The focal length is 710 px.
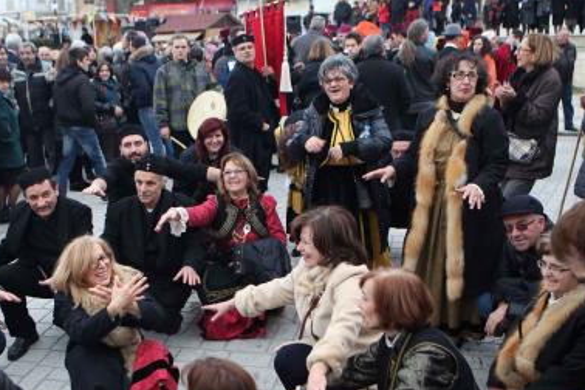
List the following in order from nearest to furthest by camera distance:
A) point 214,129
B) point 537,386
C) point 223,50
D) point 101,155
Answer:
point 537,386 < point 214,129 < point 101,155 < point 223,50

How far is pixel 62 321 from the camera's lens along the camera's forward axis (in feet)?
13.1

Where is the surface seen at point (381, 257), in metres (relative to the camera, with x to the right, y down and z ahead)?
(0.69, 0.49, 5.56)

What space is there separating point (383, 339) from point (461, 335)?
206cm

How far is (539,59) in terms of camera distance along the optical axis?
19.2 feet

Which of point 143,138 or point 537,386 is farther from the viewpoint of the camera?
point 143,138

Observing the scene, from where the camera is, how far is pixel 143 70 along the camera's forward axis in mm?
10024

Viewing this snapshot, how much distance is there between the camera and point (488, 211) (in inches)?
183

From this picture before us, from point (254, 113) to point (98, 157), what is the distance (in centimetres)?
266

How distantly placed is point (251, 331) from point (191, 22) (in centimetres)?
3168

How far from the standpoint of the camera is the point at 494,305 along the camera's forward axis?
174 inches

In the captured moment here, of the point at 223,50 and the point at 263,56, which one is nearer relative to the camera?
the point at 263,56

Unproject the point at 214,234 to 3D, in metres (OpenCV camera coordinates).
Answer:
(-0.59, 0.30, 5.31)

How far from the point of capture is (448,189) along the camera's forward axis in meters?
4.62

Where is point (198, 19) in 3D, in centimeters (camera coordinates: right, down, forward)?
(-469, -876, 3544)

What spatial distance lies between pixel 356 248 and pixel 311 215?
0.97 ft

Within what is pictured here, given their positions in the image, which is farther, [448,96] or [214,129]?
[214,129]

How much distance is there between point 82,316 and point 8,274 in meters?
1.51

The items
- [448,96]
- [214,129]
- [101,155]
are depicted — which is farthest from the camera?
[101,155]

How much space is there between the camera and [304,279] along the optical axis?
3.95m

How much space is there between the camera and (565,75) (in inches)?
417

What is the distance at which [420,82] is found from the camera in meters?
9.08

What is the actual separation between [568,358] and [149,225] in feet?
10.3
